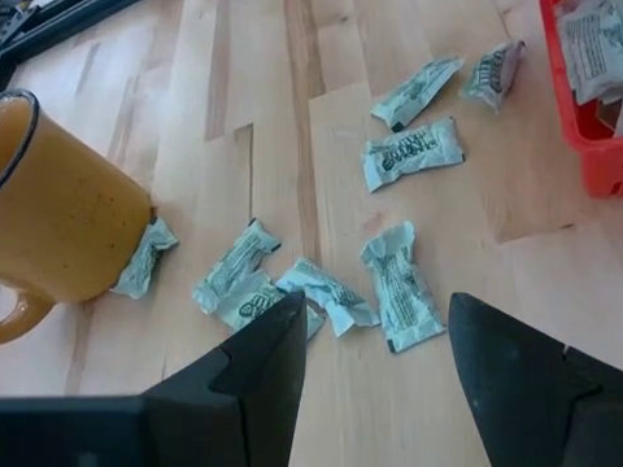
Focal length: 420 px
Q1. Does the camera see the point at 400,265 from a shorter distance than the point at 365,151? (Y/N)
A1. Y

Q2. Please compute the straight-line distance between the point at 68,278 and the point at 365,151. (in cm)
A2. 19.5

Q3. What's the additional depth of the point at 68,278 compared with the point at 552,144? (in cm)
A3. 6.6

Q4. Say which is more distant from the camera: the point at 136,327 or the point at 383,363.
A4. point at 136,327

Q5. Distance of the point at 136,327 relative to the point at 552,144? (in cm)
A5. 25.4

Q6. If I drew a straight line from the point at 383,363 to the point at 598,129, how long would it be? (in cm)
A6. 14.8

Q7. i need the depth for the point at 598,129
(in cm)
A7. 18.7

